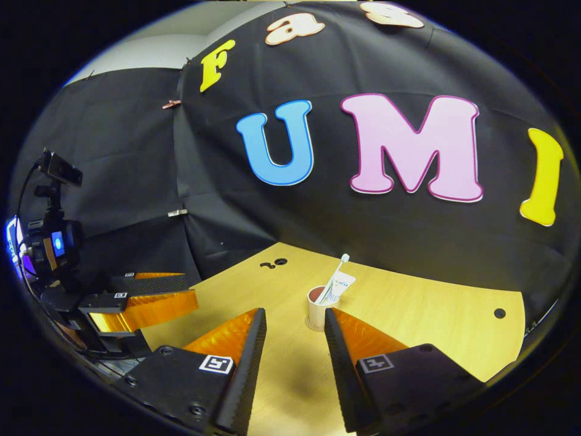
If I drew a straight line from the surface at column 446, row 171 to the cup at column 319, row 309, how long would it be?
approximately 48.7 centimeters
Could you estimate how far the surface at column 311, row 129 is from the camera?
approximately 52.0 centimeters
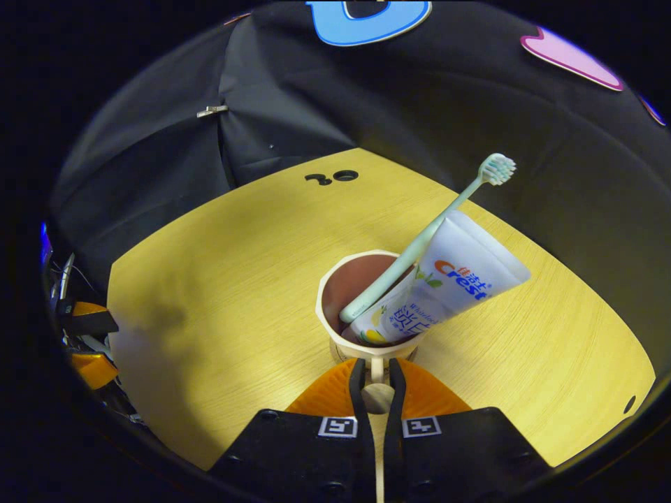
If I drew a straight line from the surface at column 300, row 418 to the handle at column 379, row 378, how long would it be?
approximately 6.4 centimeters
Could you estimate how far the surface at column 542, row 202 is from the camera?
approximately 21.6 centimeters
